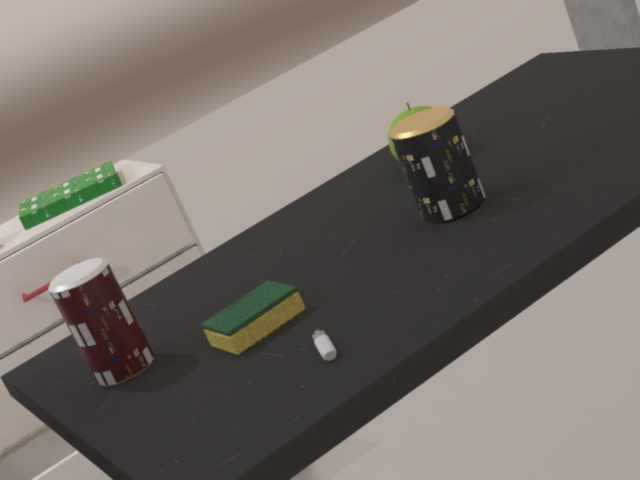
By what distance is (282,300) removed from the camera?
3.728 ft

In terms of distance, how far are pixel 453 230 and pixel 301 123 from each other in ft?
12.869

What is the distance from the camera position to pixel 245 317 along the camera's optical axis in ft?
3.678

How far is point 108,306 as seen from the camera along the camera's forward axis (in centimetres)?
113.9

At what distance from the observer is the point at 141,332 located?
1175mm

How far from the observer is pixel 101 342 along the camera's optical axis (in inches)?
45.00

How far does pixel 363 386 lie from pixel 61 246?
1318 mm

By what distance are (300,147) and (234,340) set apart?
3624mm

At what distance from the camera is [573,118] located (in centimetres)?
136.8

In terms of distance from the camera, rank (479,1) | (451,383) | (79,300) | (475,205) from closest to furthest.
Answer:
(79,300), (475,205), (451,383), (479,1)

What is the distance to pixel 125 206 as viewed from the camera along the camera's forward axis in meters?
2.210

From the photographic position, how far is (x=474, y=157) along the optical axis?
1381 mm

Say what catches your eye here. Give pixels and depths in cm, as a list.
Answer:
- can (437, 165): 119.0 cm

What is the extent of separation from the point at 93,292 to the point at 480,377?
1409 mm

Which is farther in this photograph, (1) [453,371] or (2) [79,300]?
(1) [453,371]

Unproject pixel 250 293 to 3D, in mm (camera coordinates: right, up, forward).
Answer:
(-73, -56, 1176)

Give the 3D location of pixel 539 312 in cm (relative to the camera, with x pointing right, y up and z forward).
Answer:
(49.9, -16.5, 255.7)

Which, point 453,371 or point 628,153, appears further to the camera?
point 453,371
